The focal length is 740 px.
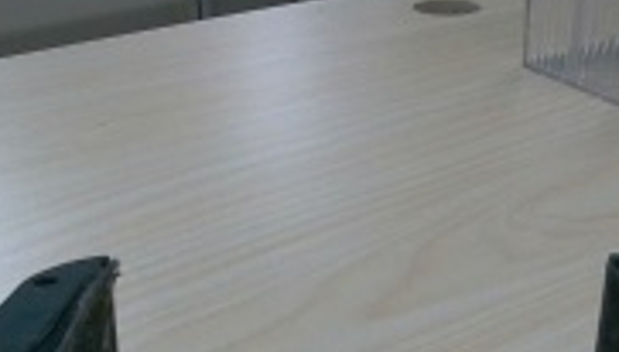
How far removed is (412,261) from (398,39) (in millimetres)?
257

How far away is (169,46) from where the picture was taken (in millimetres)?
482

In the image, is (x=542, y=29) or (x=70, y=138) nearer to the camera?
(x=70, y=138)

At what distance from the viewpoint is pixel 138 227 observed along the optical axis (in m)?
0.271

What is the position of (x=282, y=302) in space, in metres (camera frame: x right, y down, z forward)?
(-0.009, 0.039, 0.227)

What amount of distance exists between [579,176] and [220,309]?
160 millimetres

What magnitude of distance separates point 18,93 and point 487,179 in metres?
0.260

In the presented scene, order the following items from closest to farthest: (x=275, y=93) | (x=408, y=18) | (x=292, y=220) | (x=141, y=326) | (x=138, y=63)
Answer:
(x=141, y=326)
(x=292, y=220)
(x=275, y=93)
(x=138, y=63)
(x=408, y=18)

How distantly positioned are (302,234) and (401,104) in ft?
0.438

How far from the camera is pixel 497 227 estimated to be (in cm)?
26.5

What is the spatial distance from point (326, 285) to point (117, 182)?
0.113 m

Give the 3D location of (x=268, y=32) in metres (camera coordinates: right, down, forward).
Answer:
(-0.028, -0.094, 0.502)

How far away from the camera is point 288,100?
386 millimetres

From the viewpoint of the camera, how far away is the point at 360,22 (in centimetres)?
51.8

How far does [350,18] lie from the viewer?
20.67 inches

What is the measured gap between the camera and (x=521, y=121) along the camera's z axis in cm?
35.2

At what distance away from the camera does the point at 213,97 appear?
39.3 cm

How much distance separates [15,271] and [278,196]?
101mm

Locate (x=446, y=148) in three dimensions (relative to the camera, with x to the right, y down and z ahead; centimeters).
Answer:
(5.9, -1.1, 32.6)

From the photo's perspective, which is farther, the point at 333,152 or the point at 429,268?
the point at 333,152

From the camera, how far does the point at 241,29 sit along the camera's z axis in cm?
51.0

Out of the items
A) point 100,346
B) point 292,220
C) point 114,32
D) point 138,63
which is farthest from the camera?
point 114,32

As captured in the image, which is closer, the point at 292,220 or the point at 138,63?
the point at 292,220
